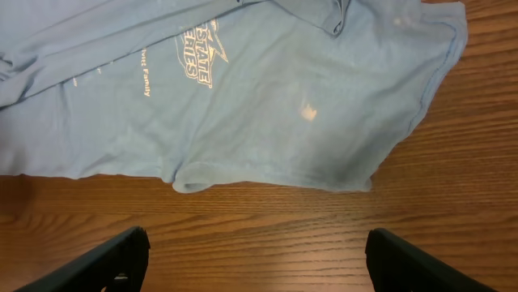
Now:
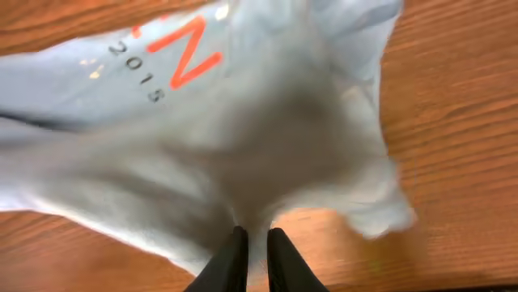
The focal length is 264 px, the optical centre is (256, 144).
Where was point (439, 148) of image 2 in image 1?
[500, 252]
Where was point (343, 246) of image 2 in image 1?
out of view
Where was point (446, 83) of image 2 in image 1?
[508, 187]
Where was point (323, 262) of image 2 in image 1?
out of view
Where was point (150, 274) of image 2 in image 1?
out of view
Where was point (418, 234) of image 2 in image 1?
out of view
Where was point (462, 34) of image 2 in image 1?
out of view
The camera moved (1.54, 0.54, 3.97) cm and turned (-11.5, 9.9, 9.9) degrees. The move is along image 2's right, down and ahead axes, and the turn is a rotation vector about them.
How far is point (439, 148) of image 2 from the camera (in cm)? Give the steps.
Match in image 1: (500, 252)
Lens distortion: small
Corrected for the turn = (500, 252) rotated by (11.5, -9.9, -9.9) degrees = (427, 153)
Parallax in x = 427 - 439 = -12 px
Pixels from centre = 427 - 256 = 171 px
Depth = (focal length * move right - pixels from centre * move ahead) / parallax = (264 * 1.54 - 171 * 3.97) / (-12) = (406.56 - 678.87) / (-12) = -272.31 / (-12) = 22.7 cm
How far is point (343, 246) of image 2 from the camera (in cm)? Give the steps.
Match in image 1: out of view, so can't triangulate
Estimated depth ≈ 27.8 cm
